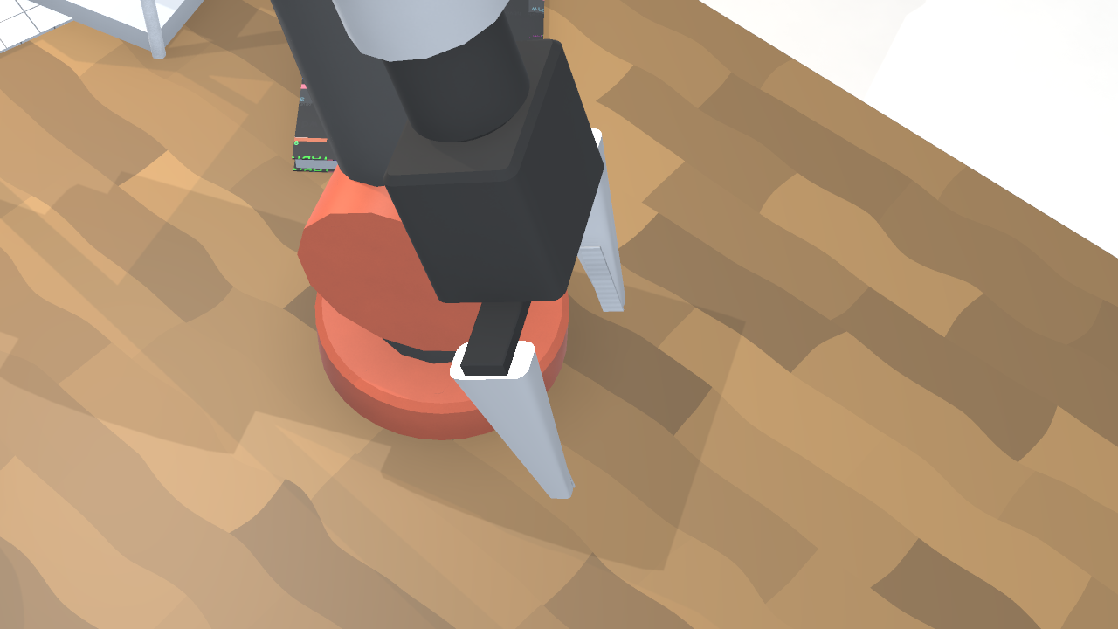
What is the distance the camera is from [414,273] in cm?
86.3

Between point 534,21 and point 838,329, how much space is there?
0.929ft

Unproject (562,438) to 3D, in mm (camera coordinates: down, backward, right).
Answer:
(67, -975, 2)

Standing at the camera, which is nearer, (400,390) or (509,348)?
(509,348)

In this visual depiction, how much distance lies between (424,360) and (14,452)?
0.224 m

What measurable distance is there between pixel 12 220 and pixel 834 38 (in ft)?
3.849

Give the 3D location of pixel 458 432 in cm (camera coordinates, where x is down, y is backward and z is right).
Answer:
(6.3, -96.2, -5.3)

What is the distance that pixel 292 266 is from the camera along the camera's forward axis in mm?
1034

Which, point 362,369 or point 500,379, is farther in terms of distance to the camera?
point 362,369

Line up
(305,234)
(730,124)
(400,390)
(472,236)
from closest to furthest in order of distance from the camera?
(472,236) < (305,234) < (400,390) < (730,124)

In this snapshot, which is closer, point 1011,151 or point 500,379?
point 500,379

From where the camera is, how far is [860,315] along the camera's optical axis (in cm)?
102.9

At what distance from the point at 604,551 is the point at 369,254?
20.5 centimetres

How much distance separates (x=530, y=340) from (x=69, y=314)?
26.3cm

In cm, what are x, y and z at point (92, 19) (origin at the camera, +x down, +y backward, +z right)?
(-18.5, -112.7, -29.2)

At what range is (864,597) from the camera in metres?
0.927

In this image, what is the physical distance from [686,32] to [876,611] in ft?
1.347

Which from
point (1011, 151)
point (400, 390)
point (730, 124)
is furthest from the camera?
point (1011, 151)

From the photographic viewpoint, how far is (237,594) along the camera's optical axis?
3.003 ft

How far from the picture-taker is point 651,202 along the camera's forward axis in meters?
1.071

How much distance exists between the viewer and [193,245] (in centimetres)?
104.0

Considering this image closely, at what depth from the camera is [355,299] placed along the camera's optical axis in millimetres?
898

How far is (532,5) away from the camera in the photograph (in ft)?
3.747
